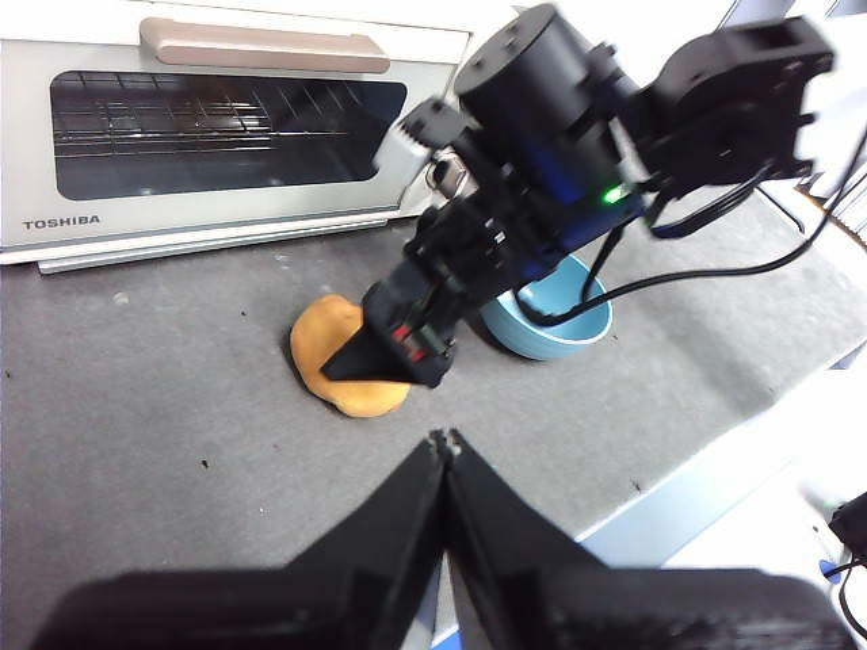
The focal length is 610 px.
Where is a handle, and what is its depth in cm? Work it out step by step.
Location: (179, 44)
Edge pixels: (141, 39), (388, 59)
Apparent size = sqrt((388 - 141)^2 + (59 - 39)^2) = 248 px
Actual size: about 13.3 cm
Depth = focal length * actual size / apparent size = 610 * 13.3 / 248 = 32.7 cm
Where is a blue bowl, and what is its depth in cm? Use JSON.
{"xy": [556, 291], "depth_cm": 56.3}
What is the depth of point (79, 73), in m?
0.311
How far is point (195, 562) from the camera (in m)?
0.333
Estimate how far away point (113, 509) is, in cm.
33.4
